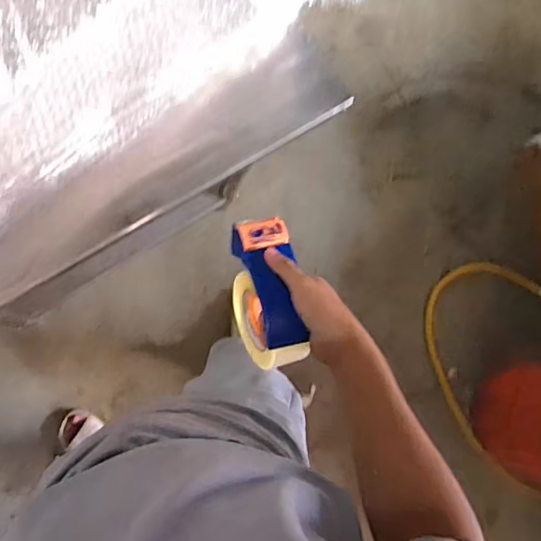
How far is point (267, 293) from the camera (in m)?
0.610
